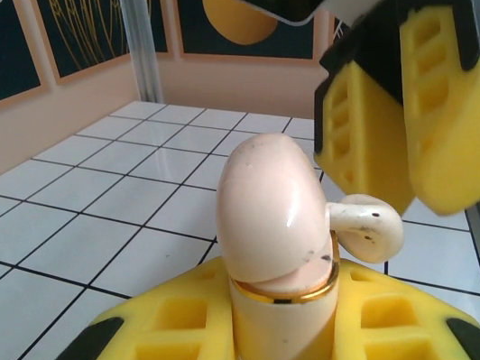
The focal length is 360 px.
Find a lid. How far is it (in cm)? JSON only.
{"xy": [272, 228], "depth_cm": 5.9}
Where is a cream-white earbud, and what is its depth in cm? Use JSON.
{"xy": [367, 225], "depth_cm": 7.6}
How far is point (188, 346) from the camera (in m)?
0.058
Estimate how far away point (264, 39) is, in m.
0.769
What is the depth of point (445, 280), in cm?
37.2
